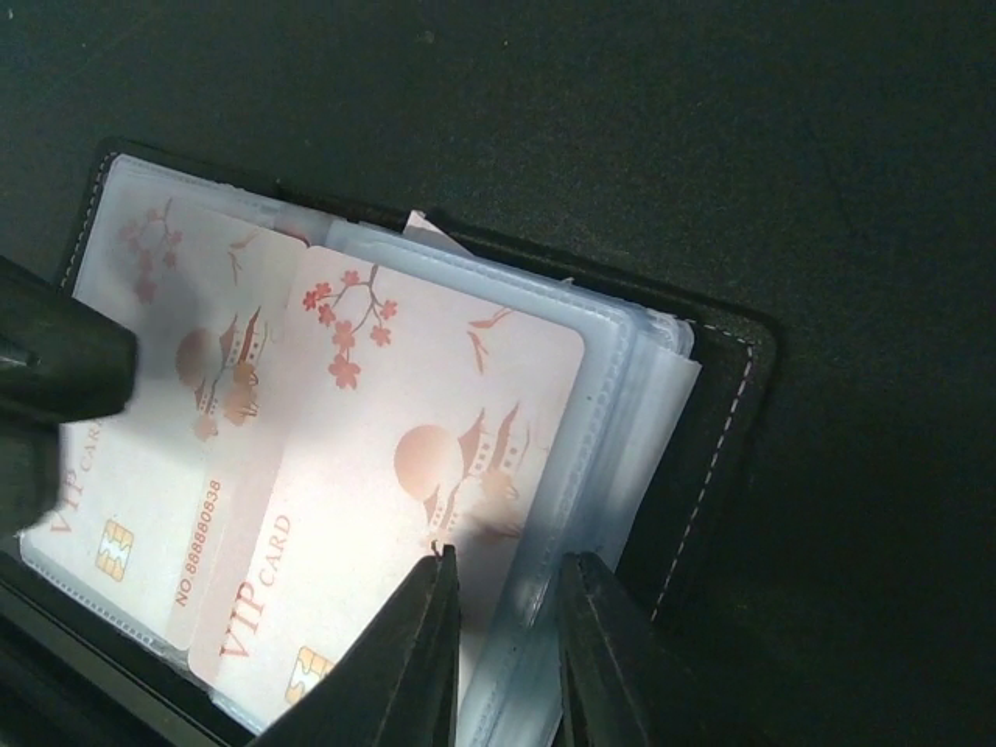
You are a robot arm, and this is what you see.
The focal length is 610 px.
### fingertips to the card at (424, 392), forward component along the approach axis only, in cm? Leave out the unit.
1.7

### Is the robot's tool lined up with the card at (424, 392), allowing 1 centimeter of error? (yes/no)
No.

